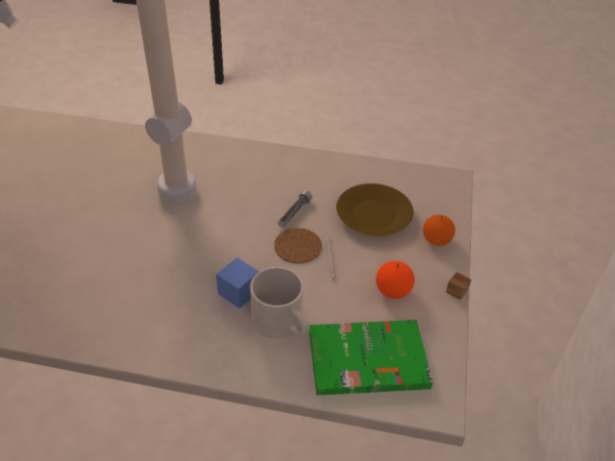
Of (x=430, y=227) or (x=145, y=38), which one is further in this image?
(x=430, y=227)

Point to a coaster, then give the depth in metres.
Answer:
(298, 245), 1.333 metres

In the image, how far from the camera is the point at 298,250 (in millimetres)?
1324

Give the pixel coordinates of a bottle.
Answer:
(2, 12)

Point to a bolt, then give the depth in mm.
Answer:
(295,207), 1388 mm

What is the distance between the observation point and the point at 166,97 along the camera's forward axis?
1247mm

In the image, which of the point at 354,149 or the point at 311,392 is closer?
the point at 311,392

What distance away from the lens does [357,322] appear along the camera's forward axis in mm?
1210

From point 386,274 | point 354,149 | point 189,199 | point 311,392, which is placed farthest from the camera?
point 354,149

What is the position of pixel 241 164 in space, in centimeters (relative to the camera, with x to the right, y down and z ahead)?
(-14.4, -14.4, 150.8)

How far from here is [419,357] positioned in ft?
3.739

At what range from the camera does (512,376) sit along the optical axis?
2.159 metres

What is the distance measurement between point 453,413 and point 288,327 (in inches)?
11.66

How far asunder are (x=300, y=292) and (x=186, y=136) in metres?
0.596

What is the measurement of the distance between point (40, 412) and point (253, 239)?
107.7 cm

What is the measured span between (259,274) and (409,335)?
10.74 inches

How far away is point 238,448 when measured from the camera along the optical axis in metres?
1.952

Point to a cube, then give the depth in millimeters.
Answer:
(458, 285), 1239 millimeters

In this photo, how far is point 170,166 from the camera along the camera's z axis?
4.452ft

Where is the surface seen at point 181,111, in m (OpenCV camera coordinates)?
(-0.238, -0.224, 1.300)

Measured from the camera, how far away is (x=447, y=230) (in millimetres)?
1313
